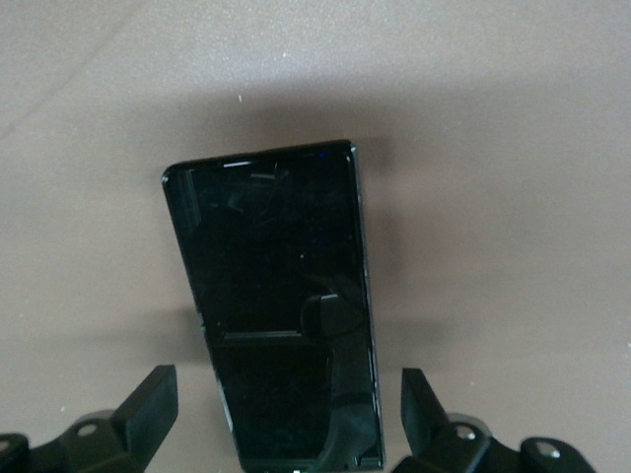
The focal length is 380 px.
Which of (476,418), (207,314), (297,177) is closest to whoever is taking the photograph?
(297,177)

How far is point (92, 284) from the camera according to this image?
0.163m

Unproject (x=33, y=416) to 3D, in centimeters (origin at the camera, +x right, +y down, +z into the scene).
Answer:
(-14.4, 9.0, 19.1)

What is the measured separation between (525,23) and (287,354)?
14.7cm

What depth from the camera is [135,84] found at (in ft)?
0.437

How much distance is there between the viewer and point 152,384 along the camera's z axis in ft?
0.431

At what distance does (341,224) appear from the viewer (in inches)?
5.31

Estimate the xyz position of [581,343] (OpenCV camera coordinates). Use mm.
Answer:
(118, 47, 170)

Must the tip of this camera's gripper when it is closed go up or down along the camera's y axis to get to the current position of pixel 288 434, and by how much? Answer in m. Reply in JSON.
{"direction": "down", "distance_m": 0.030}

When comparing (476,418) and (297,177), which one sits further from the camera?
(476,418)

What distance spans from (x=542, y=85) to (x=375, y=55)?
2.34 inches

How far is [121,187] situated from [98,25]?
56 millimetres

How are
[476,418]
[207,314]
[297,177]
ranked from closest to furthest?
[297,177], [207,314], [476,418]

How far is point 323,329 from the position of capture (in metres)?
0.151

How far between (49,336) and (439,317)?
6.93 inches

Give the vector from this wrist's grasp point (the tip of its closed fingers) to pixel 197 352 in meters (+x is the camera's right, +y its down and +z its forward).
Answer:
(-0.044, -0.007, 0.011)

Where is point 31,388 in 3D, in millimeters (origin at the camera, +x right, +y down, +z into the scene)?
(-140, 74, 185)

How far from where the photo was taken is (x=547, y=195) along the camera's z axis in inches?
5.72

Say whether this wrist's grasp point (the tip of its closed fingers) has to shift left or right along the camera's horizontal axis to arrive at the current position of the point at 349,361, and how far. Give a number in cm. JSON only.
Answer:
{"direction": "right", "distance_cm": 2.4}

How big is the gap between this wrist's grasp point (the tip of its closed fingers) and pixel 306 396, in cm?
1.0

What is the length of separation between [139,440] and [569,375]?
0.183 metres

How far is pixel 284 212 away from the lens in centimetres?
13.4

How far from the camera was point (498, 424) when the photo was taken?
18.8 cm

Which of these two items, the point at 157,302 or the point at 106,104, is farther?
the point at 157,302

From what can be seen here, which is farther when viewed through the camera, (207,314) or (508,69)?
(207,314)

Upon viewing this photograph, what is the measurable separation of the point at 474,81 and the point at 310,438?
0.162 m

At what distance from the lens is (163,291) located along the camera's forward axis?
163 mm
